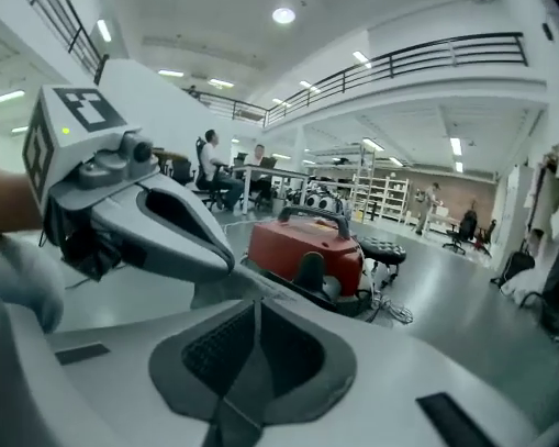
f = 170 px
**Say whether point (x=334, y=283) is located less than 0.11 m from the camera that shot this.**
no

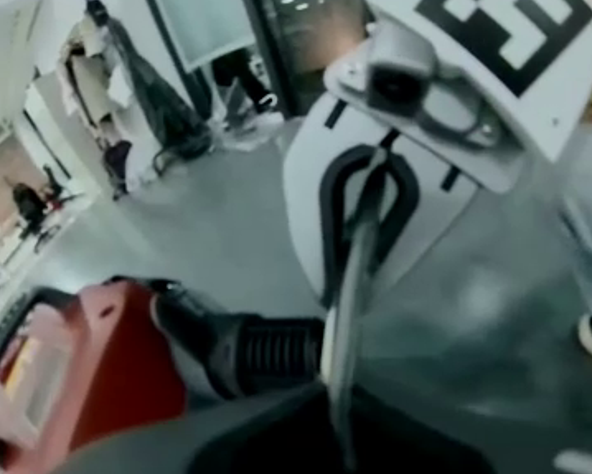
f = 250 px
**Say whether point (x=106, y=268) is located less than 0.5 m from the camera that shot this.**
no

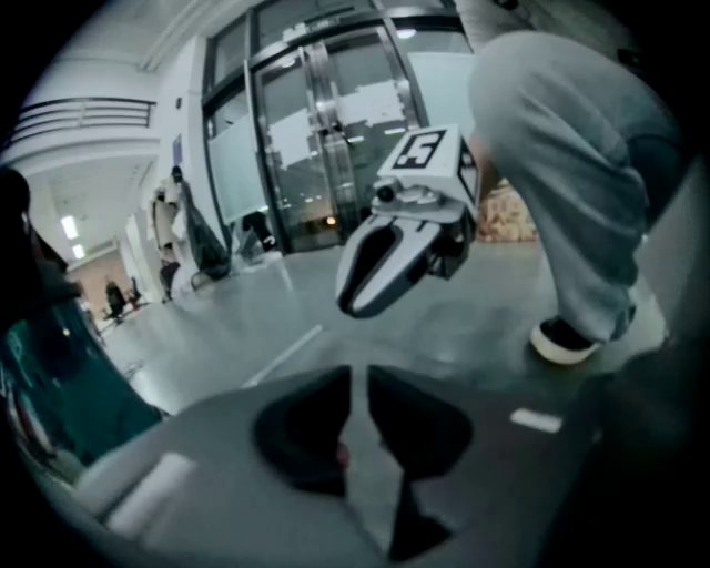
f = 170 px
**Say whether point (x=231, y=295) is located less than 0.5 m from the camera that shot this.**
no

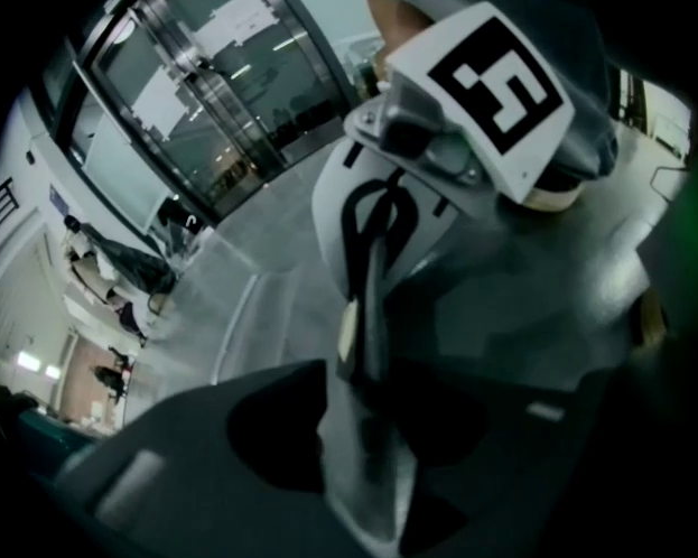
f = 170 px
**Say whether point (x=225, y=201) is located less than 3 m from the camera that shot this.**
yes

